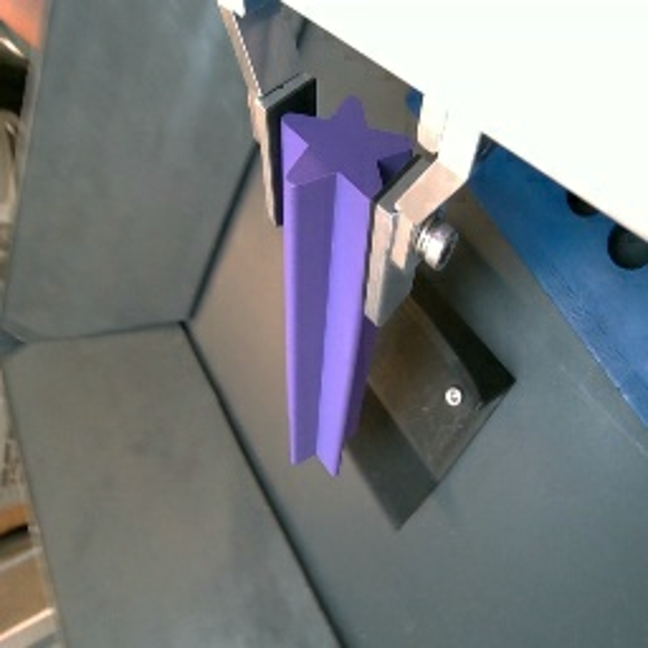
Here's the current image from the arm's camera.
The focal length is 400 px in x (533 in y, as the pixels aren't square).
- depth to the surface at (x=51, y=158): 41 centimetres
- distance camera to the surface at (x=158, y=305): 47 centimetres
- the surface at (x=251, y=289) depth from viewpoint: 41 centimetres
